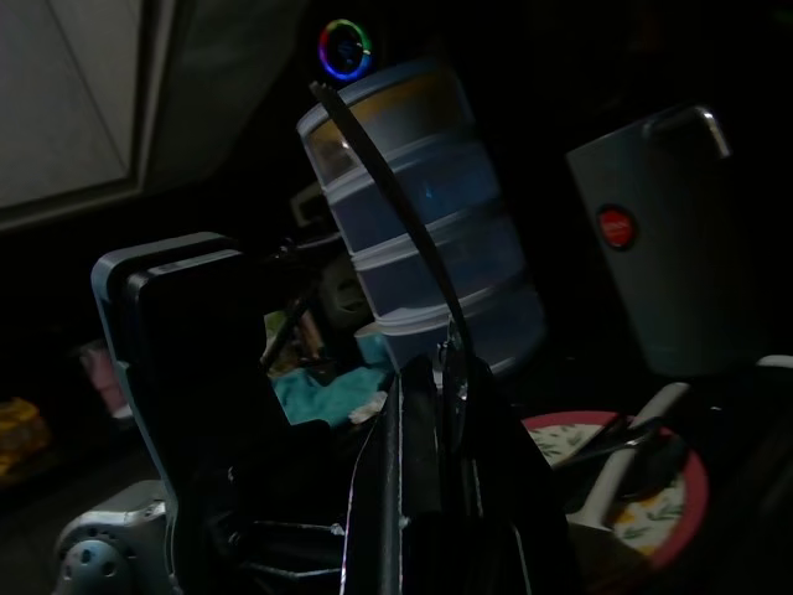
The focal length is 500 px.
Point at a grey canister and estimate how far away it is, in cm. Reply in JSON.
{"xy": [653, 189], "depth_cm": 42.5}
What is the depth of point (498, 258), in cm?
65.7
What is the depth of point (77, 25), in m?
0.960
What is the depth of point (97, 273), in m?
0.172
